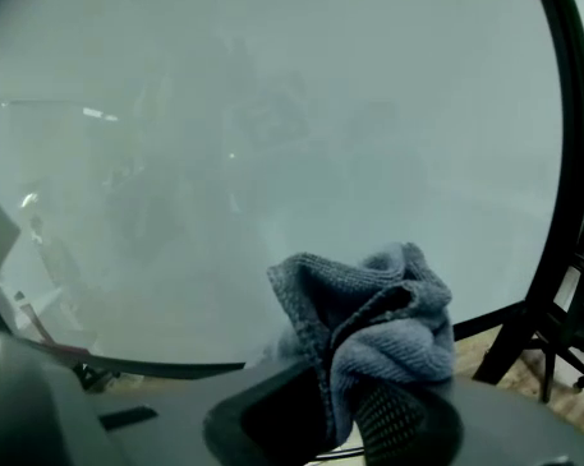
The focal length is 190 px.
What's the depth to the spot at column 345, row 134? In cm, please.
I'd estimate 36 centimeters.
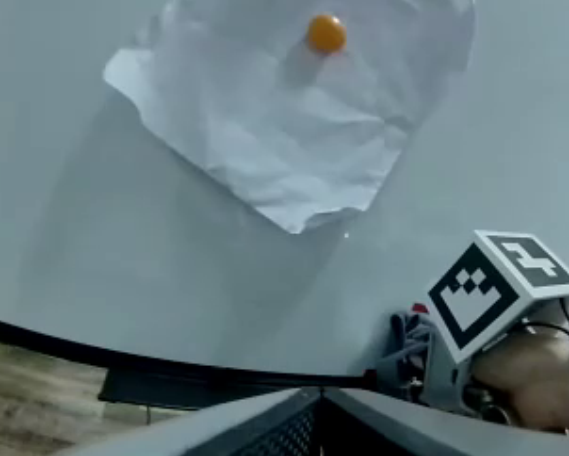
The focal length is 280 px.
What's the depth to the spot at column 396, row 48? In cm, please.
I'd estimate 22 centimeters.
